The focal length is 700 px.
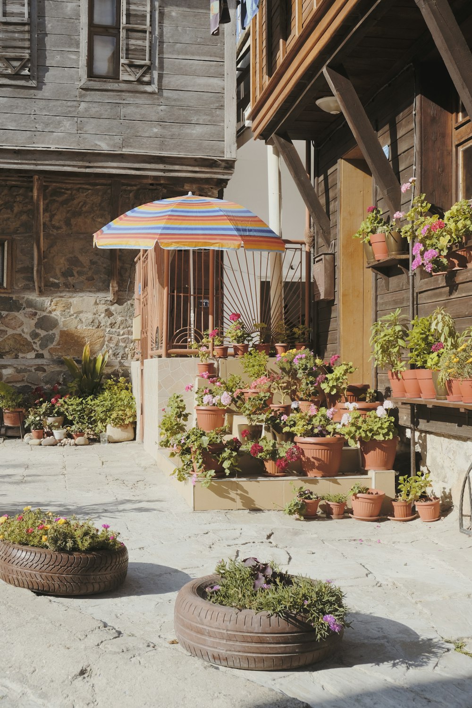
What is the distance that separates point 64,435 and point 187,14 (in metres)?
7.30

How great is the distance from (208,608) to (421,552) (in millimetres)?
2316

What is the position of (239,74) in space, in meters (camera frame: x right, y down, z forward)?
(0.06, -5.78, 14.54)

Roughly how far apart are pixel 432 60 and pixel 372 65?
686mm

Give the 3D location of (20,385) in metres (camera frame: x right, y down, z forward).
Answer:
(-3.64, 0.54, 11.84)

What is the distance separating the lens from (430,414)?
6156 mm

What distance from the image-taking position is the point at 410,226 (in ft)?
20.2

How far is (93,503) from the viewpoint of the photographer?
6.34 m

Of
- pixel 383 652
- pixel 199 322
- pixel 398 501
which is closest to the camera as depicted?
pixel 383 652

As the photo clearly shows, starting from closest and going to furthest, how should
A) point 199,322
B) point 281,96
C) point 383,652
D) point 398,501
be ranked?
point 383,652
point 398,501
point 281,96
point 199,322

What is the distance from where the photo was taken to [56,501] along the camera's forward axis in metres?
6.31

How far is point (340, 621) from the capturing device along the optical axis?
10.2ft

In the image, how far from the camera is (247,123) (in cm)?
1304

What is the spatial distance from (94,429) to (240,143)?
22.3ft

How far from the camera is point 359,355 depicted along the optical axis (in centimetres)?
800

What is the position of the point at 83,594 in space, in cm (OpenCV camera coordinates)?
(-85, 135, 393)

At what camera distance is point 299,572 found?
14.3 feet

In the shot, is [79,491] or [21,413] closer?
[79,491]

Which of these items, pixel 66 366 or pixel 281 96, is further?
pixel 66 366

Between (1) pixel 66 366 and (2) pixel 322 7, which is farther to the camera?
(1) pixel 66 366

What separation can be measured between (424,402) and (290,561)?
5.81 feet

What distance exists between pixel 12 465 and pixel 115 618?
537 cm

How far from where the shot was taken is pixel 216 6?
8.20 m
